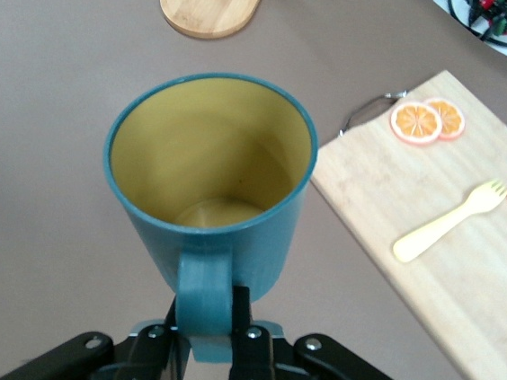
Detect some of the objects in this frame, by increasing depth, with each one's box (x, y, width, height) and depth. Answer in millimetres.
- orange slice: [390, 102, 52, 43]; 414 mm
- orange slice: [424, 98, 42, 42]; 421 mm

